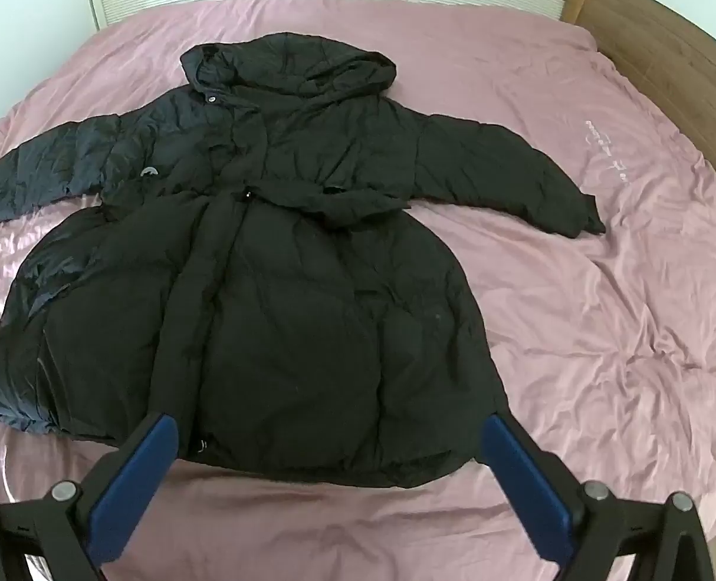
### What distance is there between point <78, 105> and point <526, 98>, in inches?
40.5 inches

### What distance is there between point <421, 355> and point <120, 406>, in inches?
10.5 inches

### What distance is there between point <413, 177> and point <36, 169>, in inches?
24.0 inches

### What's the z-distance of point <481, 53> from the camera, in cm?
79.7 centimetres

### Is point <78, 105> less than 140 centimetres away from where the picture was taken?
Yes

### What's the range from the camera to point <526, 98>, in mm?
681 millimetres

